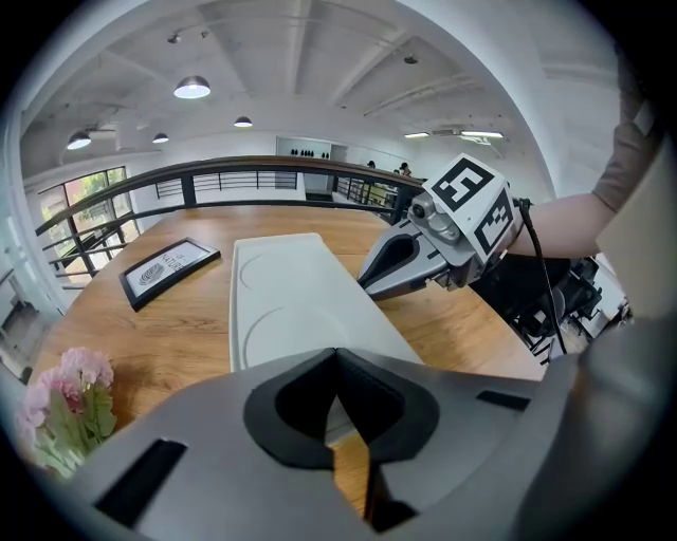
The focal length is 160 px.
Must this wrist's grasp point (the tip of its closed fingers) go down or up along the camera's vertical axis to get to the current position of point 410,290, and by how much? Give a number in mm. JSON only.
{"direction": "up", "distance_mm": 30}

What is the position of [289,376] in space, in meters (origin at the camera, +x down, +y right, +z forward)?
(0.051, -0.022, 0.066)

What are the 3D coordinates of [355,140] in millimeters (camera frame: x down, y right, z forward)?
(-4507, 700, 4579)

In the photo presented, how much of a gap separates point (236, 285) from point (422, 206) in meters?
0.22

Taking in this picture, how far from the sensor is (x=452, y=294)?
31.5 centimetres

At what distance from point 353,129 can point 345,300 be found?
6.40 metres

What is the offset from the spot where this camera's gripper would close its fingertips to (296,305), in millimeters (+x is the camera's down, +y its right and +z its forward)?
(-19, -45, 36)

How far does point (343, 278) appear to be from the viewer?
187 mm

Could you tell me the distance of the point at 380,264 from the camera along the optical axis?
7.93 inches

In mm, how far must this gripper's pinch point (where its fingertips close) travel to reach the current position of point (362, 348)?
25

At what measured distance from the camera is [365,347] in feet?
0.41

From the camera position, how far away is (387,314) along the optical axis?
247 mm

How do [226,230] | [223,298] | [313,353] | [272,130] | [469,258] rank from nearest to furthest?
[313,353]
[469,258]
[223,298]
[226,230]
[272,130]

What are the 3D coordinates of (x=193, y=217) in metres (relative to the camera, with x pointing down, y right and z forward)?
(-0.206, -0.558, 0.480)

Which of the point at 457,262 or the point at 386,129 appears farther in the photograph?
the point at 386,129

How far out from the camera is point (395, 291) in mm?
172

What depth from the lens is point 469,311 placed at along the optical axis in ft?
0.89

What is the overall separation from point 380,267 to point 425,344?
0.14 m

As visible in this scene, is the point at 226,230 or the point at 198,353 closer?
the point at 198,353

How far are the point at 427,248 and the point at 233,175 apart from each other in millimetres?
6689

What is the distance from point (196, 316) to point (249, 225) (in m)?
0.36

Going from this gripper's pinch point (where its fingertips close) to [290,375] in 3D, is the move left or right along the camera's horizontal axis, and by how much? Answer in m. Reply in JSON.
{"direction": "left", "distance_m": 0.030}

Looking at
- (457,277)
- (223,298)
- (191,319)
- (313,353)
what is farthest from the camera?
(223,298)

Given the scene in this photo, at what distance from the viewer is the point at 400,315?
248mm

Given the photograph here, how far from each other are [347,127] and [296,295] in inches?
250.33

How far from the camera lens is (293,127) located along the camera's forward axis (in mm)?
4074

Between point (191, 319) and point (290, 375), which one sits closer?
point (290, 375)
